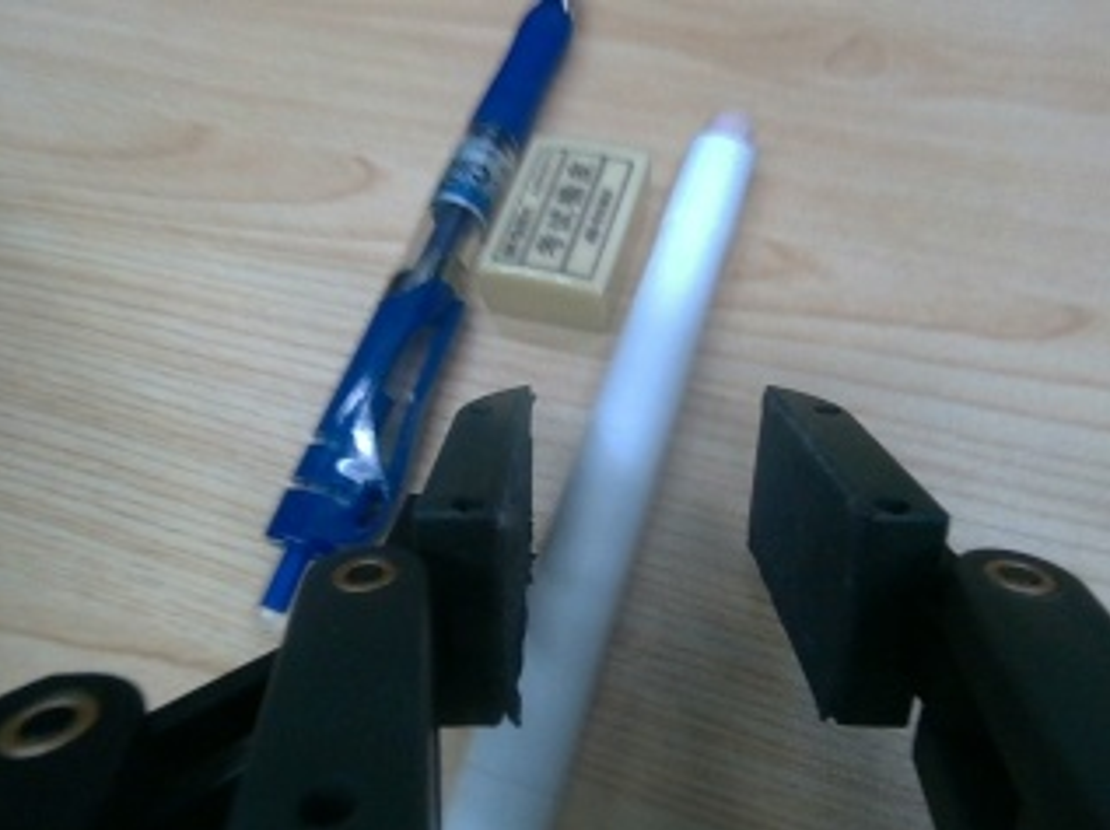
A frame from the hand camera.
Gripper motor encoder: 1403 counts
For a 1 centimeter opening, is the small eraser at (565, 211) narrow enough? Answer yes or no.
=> no
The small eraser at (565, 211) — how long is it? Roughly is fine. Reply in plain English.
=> That's around 3 centimeters.
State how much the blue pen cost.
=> Can't tell from the photo.
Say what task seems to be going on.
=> The open gripper seems to be lining up to pick up the long white rod.
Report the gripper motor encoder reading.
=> 1403 counts
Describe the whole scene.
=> A blue pen, a small cream-coloured block with printed black characters, and a long white rod lie on a light wood-grain surface. The two black jaws of a gripper are open in the foreground, with part of the white rod between them. The image is somewhat blurry.
